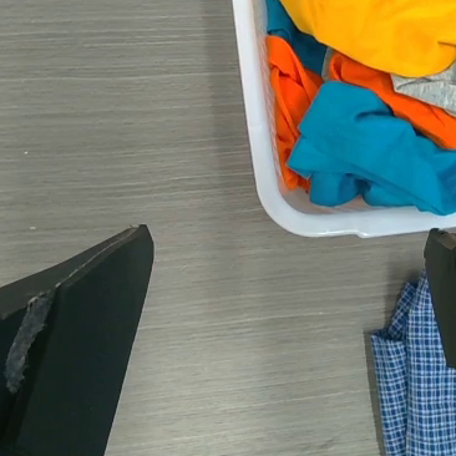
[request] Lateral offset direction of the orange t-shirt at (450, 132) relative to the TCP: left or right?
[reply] right
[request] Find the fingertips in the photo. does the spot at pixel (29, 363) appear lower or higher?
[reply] lower
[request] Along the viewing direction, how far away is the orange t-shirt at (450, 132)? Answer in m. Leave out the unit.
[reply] 0.331
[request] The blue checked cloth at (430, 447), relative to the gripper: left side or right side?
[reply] right
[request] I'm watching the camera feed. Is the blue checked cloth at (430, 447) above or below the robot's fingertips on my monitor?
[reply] below
